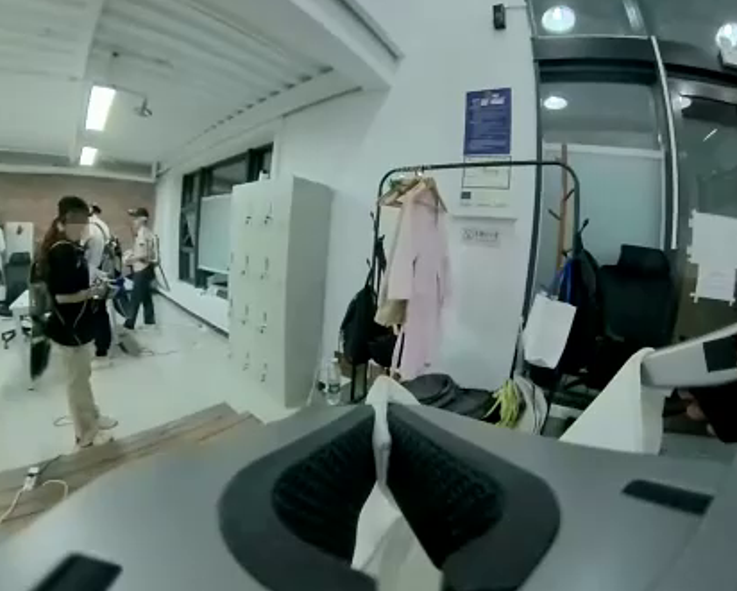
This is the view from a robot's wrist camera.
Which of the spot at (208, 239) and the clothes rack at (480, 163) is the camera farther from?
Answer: The spot at (208, 239).
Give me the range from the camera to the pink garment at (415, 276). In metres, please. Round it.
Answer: Around 1.3 m.
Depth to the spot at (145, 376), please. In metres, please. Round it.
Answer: Around 2.2 m.
